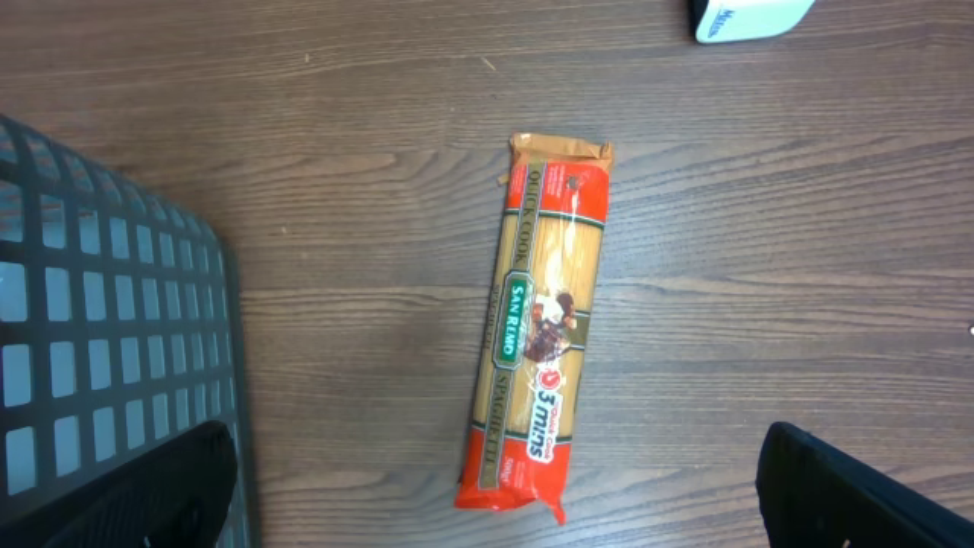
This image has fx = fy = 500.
- From this photo, how wide is the long packet?
- 3.3 in
- Give the depth of the long packet relative to the camera.
- 15.8 in
- Actual length of the long packet, please.
- 12.3 in
